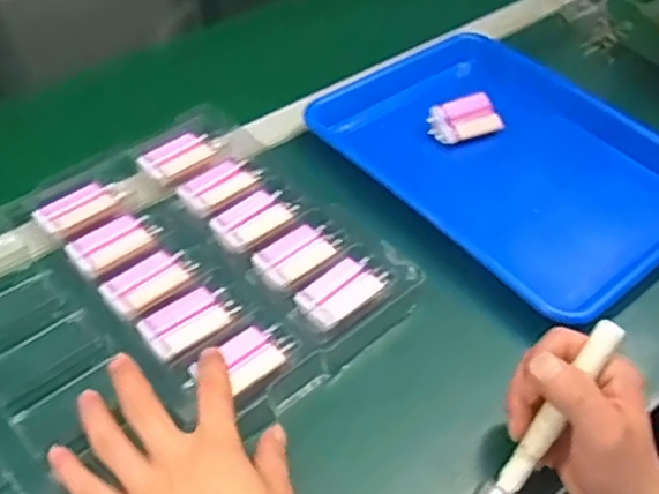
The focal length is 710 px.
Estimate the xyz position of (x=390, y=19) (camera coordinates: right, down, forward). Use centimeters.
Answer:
(13.6, -50.1, 160.4)

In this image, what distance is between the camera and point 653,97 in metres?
0.809

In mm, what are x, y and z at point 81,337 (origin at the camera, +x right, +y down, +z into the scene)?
(-185, 68, 533)

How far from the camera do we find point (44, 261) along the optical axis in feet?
1.858

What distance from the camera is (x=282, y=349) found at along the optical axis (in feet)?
1.682

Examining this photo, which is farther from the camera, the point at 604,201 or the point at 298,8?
the point at 298,8

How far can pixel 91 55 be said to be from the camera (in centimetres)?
196.8

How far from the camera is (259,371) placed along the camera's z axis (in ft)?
1.639

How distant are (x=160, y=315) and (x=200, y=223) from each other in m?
0.108

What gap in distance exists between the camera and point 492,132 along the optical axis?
0.698m

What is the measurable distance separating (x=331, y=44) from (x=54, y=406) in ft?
4.310

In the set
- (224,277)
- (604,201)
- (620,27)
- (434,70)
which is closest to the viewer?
(224,277)

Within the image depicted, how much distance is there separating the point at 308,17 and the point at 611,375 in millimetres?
1380

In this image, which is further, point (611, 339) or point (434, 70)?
point (434, 70)

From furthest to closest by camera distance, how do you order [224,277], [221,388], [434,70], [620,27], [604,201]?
[620,27]
[434,70]
[604,201]
[224,277]
[221,388]

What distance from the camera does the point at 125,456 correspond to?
41.9cm

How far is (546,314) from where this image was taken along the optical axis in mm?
530

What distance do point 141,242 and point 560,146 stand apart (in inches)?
15.91

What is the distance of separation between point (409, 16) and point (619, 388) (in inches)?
51.31

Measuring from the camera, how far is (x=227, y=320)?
20.84 inches

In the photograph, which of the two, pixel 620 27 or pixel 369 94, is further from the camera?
pixel 620 27

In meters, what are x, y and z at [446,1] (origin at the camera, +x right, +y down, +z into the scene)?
(0.246, -0.515, 1.532)

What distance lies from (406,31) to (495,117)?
0.941 meters
